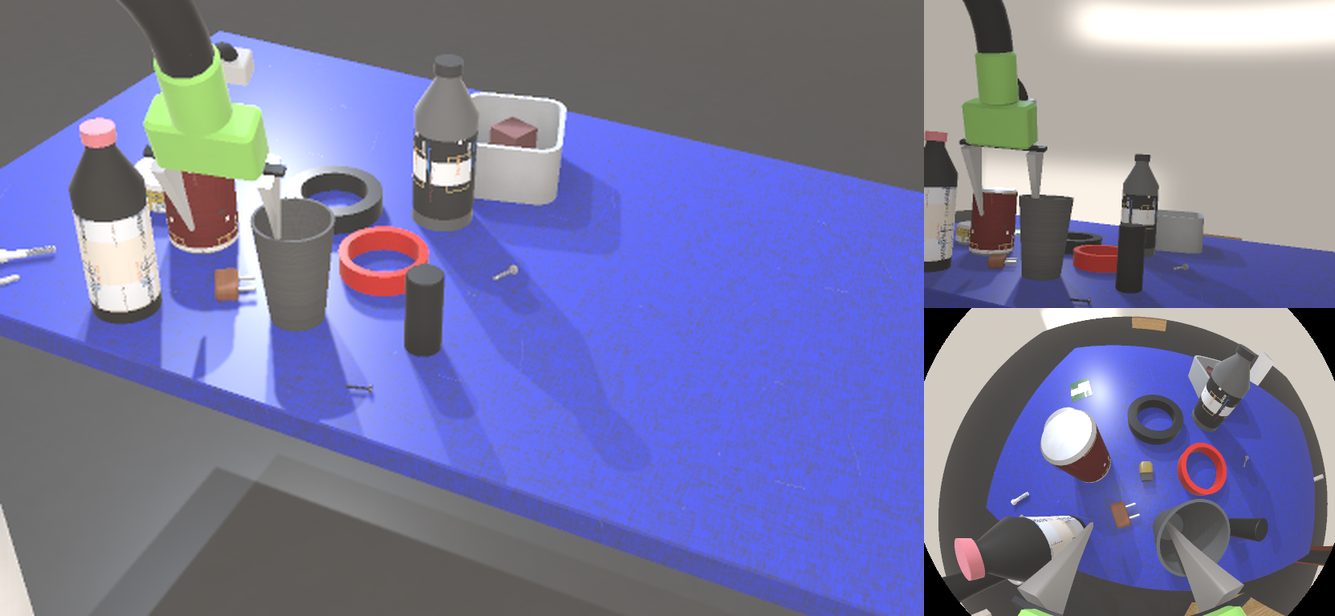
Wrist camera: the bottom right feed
Relative to the camera, the plug at pixel (1145, 471) sits at a depth of 21.9 centimetres.
Straight-line distance, the bottle at pixel (1016, 546) to the charger at pixel (1121, 514): 15.4 centimetres.
Seen from the camera, the cylinder at pixel (1248, 529) lies at a depth of 13.0 centimetres.
Of the surface at (1099, 450) and the can at pixel (1076, 446), the camera is farther from the surface at (1099, 450).
The cup at pixel (1195, 527) sits 16.1 centimetres from the camera.
The distance between the lens and the bottle at pixel (1016, 546) is 6.5 centimetres.
